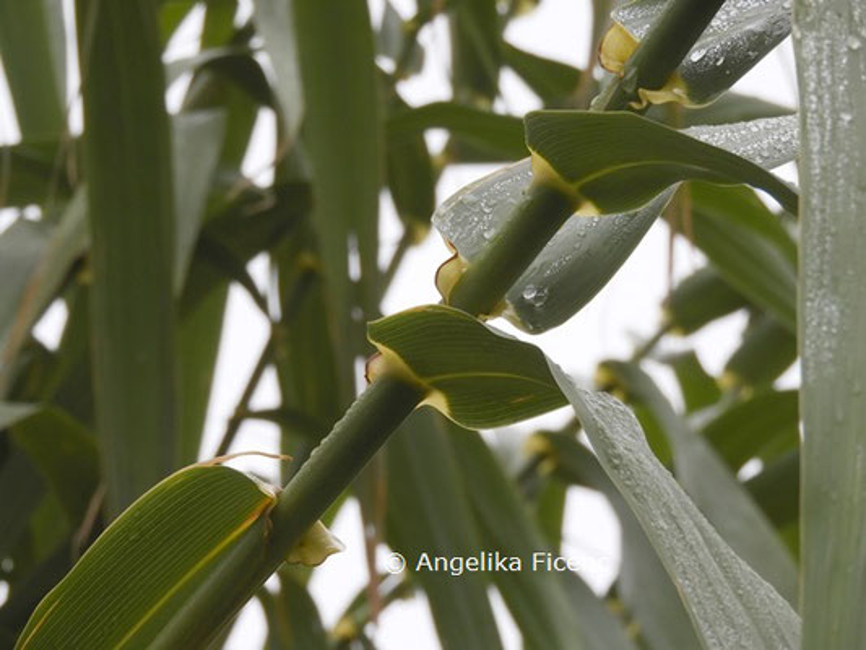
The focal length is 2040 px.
range to the light green stem segment at [340, 459] (metres): 0.896
required jaw opening for the overlapping leaf at [585, 238] (metres): 0.067
length (the light green stem segment at [340, 459]) (metres): 0.098
the light green stem segment at [340, 459] est. width (metres): 0.021
the overlapping leaf at [585, 238] distance from lens (metres): 1.010
true distance the light green stem segment at [340, 459] to the overlapping leaf at [585, 238] (metres): 0.192
